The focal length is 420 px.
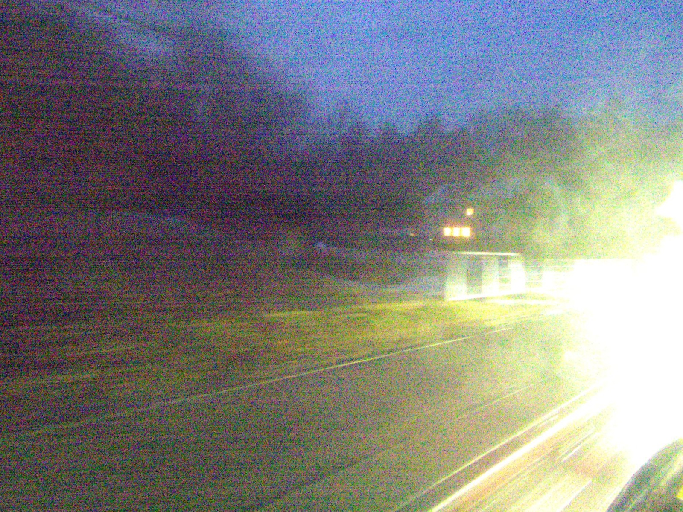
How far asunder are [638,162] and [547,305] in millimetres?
80661

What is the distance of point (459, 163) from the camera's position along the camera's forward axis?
3096cm

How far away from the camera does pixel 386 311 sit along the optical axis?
7.03 meters

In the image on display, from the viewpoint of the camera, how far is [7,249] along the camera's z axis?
5552 millimetres

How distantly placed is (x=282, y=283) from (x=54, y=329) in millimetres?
4580

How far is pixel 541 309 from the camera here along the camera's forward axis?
9805mm

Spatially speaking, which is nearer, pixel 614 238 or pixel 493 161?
pixel 614 238

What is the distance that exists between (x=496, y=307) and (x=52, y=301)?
7.80 metres

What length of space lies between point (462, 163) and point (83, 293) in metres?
28.6

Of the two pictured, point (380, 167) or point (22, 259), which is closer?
point (22, 259)

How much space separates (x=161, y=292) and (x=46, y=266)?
1631 mm

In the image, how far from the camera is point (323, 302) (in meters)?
7.59

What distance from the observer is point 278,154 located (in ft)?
19.5

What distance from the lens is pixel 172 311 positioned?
224 inches

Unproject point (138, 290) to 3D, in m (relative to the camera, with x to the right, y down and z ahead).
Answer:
(-3.21, 0.52, 6.56)

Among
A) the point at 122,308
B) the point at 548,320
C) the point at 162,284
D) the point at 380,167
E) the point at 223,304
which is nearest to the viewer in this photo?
the point at 122,308

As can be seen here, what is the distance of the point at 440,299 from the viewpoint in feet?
30.8

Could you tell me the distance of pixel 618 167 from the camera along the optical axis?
231ft

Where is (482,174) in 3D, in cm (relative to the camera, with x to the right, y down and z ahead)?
(978, -545, 3005)

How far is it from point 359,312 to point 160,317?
9.90ft

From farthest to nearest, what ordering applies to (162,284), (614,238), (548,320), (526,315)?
(614,238)
(526,315)
(548,320)
(162,284)

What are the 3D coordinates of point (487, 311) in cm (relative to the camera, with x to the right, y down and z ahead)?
(285, 105, 847)
